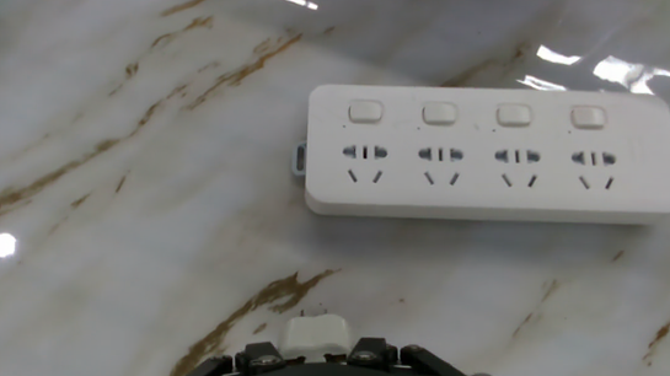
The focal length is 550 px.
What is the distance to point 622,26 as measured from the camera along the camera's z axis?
0.378 metres

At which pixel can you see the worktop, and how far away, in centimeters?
[108, 223], 31.9 centimeters

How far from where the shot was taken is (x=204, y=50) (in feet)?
1.180

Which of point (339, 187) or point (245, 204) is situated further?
point (245, 204)

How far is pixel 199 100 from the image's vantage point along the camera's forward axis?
0.348 meters

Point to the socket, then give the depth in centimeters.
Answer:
(489, 151), 31.1 centimeters

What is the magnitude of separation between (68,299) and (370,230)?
174 millimetres

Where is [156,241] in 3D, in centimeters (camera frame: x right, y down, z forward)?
(-10.2, 3.1, 31.6)

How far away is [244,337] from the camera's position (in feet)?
0.988

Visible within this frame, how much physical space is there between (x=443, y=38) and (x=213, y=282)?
21.4cm

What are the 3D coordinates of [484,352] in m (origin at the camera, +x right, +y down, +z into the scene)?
(0.082, 0.090, 0.304)

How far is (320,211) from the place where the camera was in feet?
1.017

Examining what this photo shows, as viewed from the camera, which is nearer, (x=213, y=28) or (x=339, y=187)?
(x=339, y=187)

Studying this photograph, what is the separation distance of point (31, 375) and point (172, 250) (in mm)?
98

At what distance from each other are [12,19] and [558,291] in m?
0.380

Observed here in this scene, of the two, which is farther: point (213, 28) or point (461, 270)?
point (213, 28)

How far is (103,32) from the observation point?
362 mm

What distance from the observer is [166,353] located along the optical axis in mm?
297

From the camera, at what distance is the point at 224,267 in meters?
0.313

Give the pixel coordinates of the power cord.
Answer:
(316, 334)
